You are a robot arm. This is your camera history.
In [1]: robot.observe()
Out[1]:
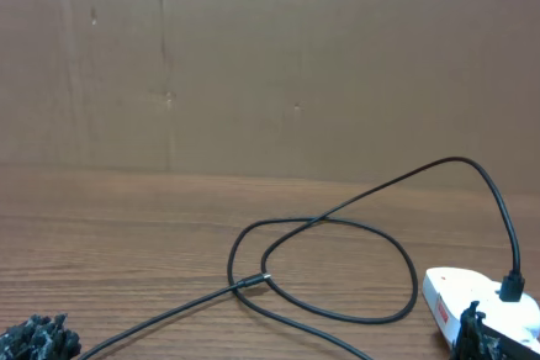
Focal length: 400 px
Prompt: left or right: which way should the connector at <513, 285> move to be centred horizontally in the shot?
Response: left

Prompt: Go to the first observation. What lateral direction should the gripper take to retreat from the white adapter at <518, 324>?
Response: left

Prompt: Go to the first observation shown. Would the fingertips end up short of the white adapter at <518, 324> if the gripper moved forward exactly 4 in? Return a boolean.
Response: true

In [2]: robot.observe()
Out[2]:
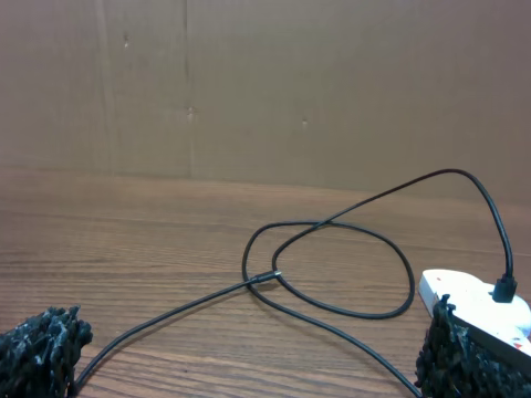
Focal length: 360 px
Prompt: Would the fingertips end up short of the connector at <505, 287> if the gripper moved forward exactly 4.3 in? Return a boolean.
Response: true

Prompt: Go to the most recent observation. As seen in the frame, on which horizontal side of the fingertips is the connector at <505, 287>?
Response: right

